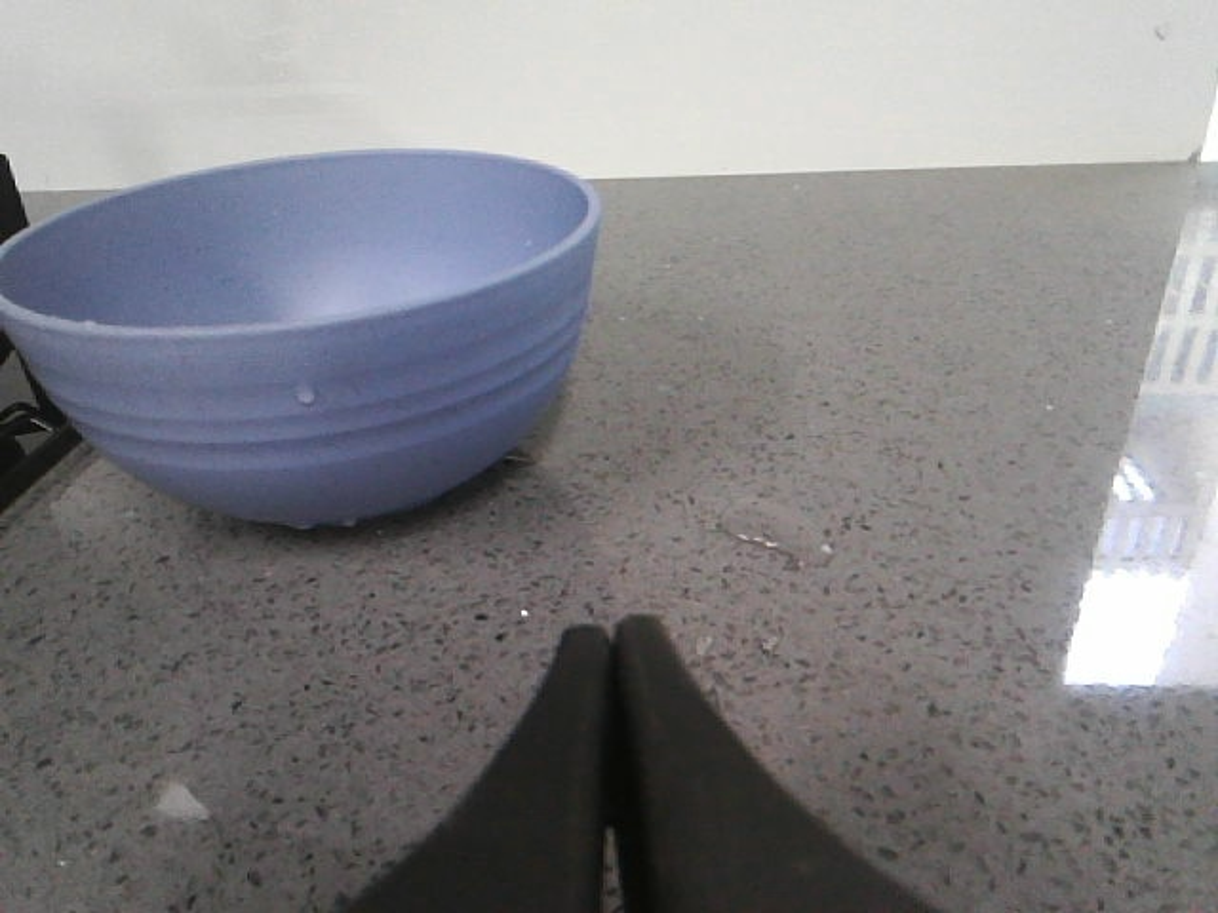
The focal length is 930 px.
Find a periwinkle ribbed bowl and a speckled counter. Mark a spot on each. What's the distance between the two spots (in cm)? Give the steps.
Periwinkle ribbed bowl: pixel (307, 335), depth: about 17.9 cm
Speckled counter: pixel (874, 381), depth: about 31.2 cm
Difference in the image plane: about 14.5 cm
Depth difference = 31.2 - 17.9 = 13.3 cm
Total distance = sqrt(difference in the image plane^2 + depth difference^2) = sqrt(14.5^2 + 13.3^2) = 19.7 cm
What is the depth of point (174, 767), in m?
0.182
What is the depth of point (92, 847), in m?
0.167
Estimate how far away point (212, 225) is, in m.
0.294
